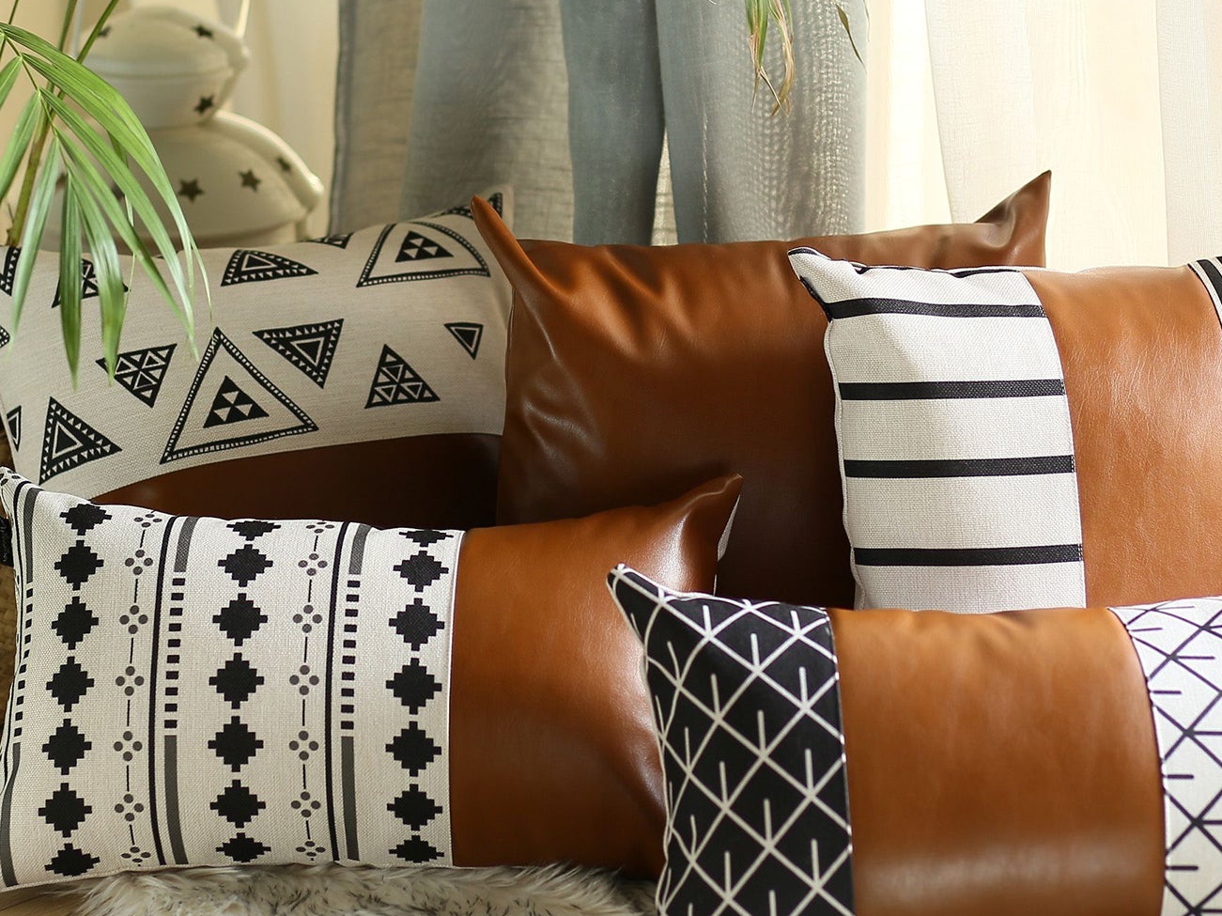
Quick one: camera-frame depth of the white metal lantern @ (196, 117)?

206 cm

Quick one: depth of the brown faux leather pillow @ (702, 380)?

146 cm

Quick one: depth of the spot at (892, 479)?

137 cm

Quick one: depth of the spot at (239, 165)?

208 cm

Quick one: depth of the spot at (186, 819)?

134 cm

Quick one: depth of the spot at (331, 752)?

134 cm

